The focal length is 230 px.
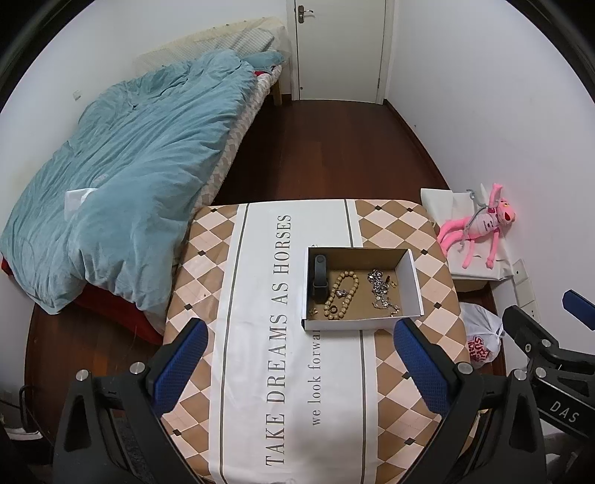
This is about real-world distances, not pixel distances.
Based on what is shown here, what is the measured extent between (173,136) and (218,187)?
21.4 centimetres

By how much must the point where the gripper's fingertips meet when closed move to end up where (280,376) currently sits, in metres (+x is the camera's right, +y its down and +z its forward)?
(-0.029, 0.159, 0.190)

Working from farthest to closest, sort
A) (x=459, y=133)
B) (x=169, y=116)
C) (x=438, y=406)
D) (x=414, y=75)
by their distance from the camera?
(x=414, y=75) → (x=459, y=133) → (x=169, y=116) → (x=438, y=406)

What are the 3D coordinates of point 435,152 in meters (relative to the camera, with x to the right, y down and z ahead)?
(0.872, -0.645, 1.172)

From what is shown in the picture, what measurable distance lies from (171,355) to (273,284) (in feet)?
1.092

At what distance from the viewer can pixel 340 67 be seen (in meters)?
1.584

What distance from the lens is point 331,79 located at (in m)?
1.707

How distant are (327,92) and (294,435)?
246.4cm

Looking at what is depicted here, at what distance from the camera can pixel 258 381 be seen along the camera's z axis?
316 mm

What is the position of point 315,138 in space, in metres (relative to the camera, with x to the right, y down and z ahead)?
(0.115, -0.814, 1.475)

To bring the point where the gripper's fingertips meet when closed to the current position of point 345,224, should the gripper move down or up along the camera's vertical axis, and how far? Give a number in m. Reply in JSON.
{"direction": "up", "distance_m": 0.096}

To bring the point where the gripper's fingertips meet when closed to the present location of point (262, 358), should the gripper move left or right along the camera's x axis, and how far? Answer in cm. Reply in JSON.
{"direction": "left", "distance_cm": 5.9}

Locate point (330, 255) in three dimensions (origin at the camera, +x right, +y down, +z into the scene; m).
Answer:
(0.052, 0.005, 0.380)

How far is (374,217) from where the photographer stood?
1.591ft

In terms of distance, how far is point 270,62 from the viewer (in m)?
1.226

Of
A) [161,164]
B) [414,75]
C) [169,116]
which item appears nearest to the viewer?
[161,164]

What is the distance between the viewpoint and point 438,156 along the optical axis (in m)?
1.136

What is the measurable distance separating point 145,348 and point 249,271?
75.3 cm

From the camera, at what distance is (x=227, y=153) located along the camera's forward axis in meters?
0.689

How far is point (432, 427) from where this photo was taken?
243 millimetres

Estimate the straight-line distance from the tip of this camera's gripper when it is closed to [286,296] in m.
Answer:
0.269

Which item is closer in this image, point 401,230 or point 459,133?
point 401,230

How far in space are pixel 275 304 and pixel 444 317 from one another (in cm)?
31.7

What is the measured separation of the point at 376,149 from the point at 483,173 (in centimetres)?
81.3

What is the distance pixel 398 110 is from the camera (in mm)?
1616

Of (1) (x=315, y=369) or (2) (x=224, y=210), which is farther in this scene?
(2) (x=224, y=210)

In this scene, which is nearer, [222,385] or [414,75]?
[222,385]
